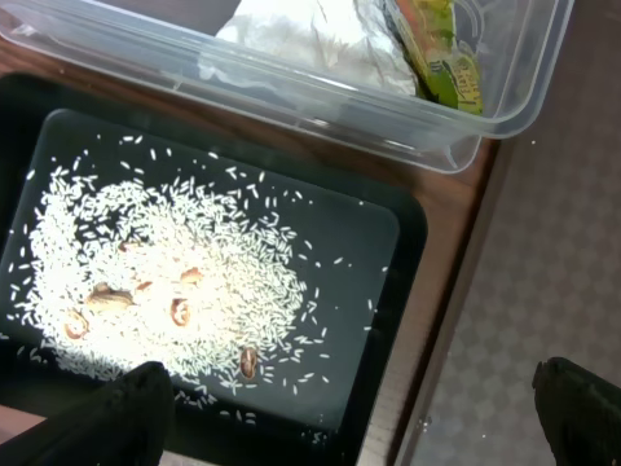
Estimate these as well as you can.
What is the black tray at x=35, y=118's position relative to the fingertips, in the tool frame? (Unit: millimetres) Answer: 207 mm to the left / 20 mm up / 207 mm forward
